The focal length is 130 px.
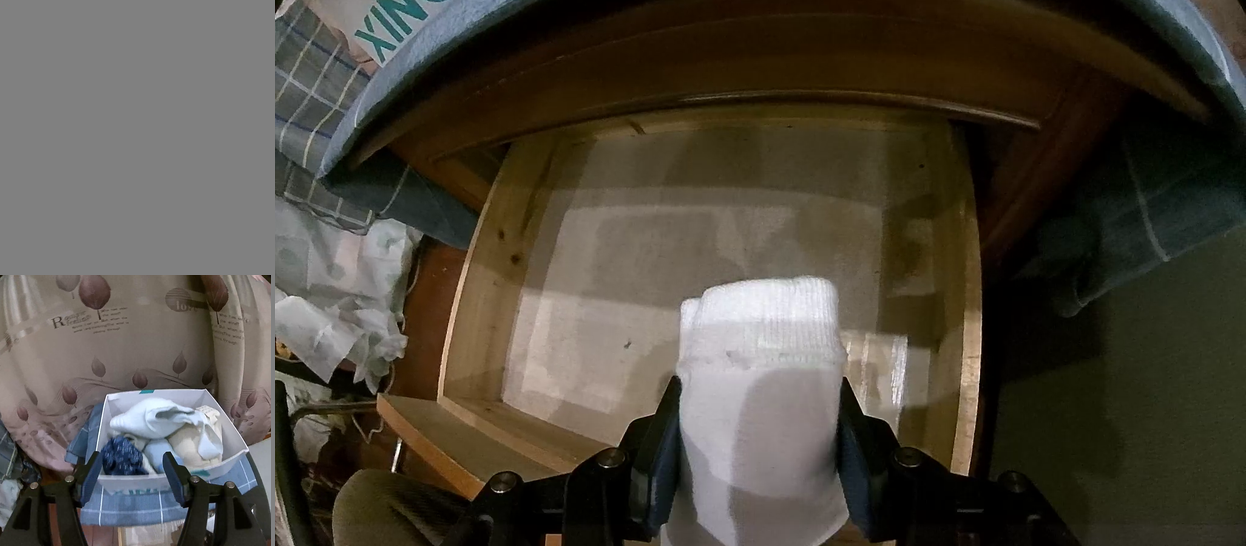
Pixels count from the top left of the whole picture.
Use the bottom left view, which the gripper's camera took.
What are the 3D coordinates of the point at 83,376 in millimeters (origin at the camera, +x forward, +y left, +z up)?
(445, 197, 132)

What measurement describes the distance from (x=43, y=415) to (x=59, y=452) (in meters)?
0.222

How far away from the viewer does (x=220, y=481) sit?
0.227 m

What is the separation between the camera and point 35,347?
29.3 cm

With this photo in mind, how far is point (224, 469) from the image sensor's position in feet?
0.644

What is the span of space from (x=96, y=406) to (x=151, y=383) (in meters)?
0.238

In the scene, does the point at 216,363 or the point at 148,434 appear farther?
the point at 216,363

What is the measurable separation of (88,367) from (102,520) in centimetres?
46.6

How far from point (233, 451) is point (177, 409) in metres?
0.173

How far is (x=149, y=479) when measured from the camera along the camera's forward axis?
16.7 cm

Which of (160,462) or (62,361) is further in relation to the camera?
(62,361)

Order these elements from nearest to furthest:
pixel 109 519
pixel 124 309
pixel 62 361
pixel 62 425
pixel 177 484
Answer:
pixel 177 484, pixel 109 519, pixel 124 309, pixel 62 361, pixel 62 425

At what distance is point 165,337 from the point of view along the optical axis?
1.153ft

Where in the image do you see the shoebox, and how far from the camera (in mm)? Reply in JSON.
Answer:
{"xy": [236, 435], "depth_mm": 213}

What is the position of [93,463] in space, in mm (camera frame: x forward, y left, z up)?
(89, 32, -40)

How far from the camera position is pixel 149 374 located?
1.534 ft

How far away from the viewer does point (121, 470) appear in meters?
0.180

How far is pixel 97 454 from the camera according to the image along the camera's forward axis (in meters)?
0.101
